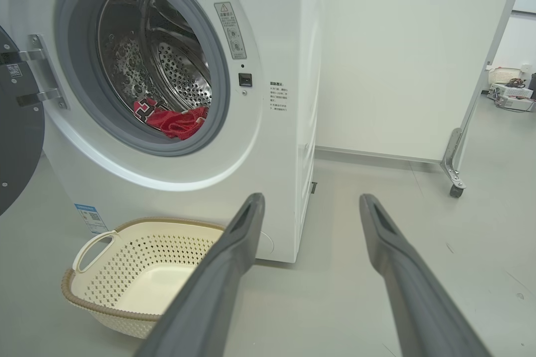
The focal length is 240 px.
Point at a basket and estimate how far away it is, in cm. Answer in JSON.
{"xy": [125, 288], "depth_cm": 53.9}
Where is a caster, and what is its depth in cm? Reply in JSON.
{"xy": [455, 191], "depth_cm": 93.9}
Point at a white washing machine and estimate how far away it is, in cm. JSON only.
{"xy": [217, 55], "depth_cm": 38.3}
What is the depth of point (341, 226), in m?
0.788
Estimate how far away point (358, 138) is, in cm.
105.1
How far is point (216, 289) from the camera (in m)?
0.067
